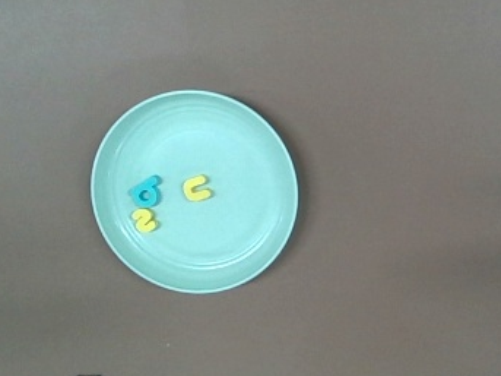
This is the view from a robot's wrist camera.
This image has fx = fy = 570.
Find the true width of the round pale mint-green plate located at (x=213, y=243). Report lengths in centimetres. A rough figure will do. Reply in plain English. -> I'd put it at 20 cm.
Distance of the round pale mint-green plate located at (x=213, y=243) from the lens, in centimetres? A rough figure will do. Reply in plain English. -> Maybe 57 cm.
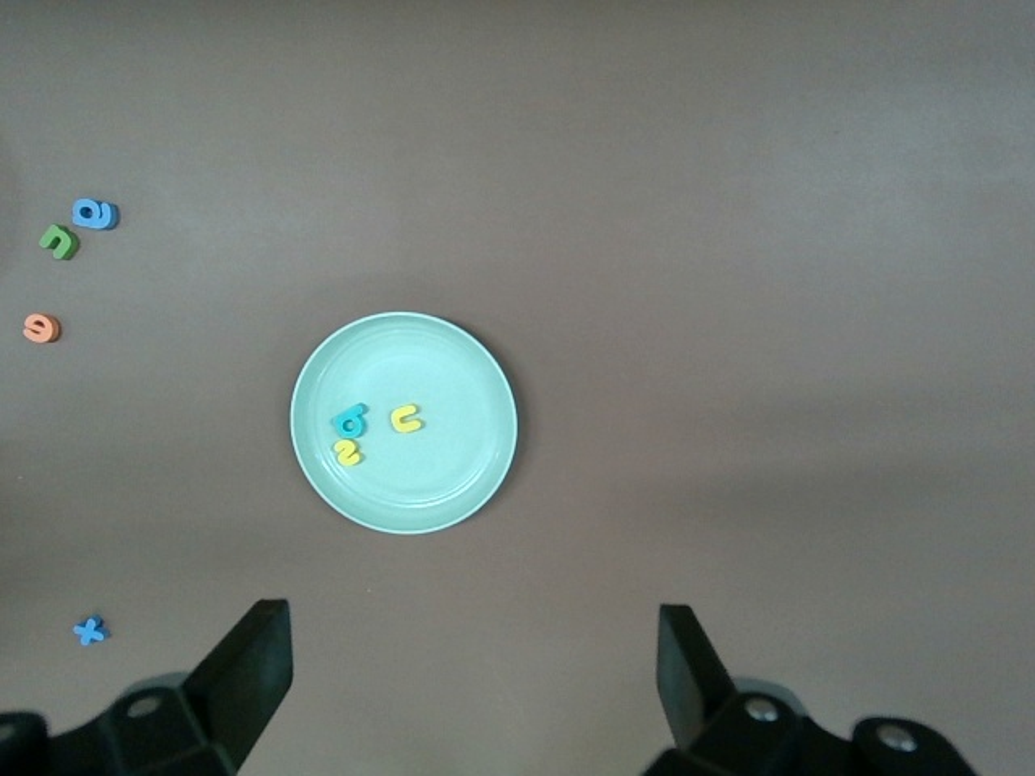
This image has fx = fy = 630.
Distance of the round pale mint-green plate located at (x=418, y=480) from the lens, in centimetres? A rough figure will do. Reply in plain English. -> Maybe 57 cm.
